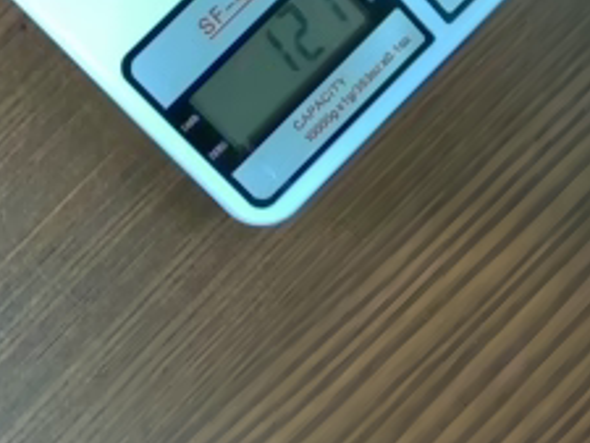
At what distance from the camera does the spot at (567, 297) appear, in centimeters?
26.7 centimeters.
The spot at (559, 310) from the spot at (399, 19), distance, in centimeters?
10.5 centimeters.
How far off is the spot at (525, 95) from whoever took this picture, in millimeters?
256 millimeters.
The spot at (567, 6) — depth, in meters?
0.254 meters.
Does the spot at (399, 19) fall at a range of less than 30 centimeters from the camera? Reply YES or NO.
YES.
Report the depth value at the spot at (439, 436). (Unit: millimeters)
267 millimeters.
